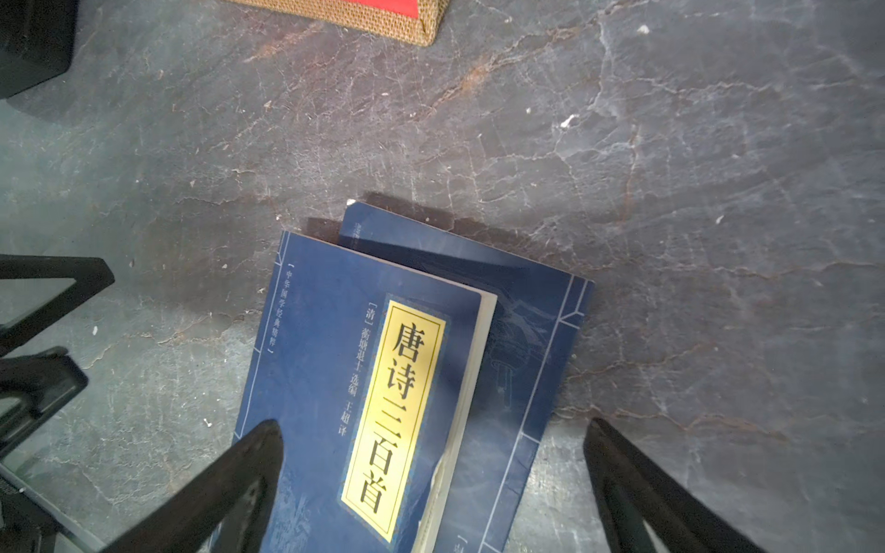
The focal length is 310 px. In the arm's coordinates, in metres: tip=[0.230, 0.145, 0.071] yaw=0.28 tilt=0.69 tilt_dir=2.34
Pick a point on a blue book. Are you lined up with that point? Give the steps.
Blue book: pixel (542, 296)
Going straight down, the gripper lands at: (472, 406)
Error right in the image ≈ 0.029 m
Error up in the image ≈ 0.044 m
Image right, in the arm's axes = (cos(yaw), sin(yaw)) = (cos(0.28), sin(0.28)) = (0.961, 0.276)
Image up, in the arm's axes = (-sin(yaw), cos(yaw)) = (-0.276, 0.961)
Move = error right × image right + error up × image up = 0.029 × (0.961, 0.276) + 0.044 × (-0.276, 0.961) = (0.016, 0.050) m
Target = tip + move = (0.230, 0.145) + (0.016, 0.050) = (0.246, 0.195) m
Length of the move = √(0.016² + 0.050²) = 0.052 m
Lined up (within 0.02 m)? 0.052 ≥ 0.02, so no
